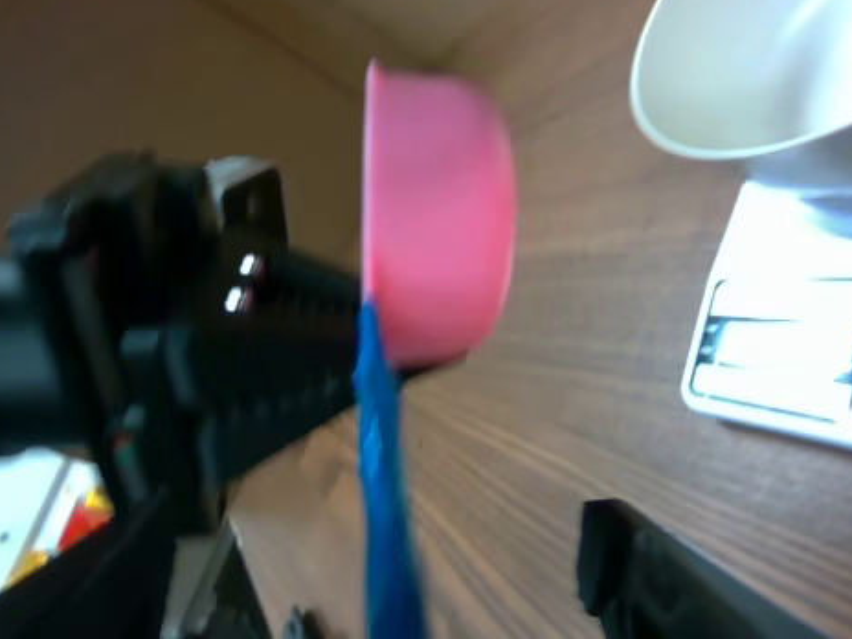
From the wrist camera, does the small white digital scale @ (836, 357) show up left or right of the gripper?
right

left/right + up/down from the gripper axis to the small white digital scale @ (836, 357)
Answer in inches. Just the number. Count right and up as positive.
6.6, -1.5

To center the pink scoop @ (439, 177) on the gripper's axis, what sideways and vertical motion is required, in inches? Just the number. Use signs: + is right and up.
0.4, 1.7

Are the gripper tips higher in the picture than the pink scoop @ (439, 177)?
no

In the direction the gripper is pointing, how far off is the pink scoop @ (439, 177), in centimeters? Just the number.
5.2

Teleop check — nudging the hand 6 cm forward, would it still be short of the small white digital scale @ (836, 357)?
yes

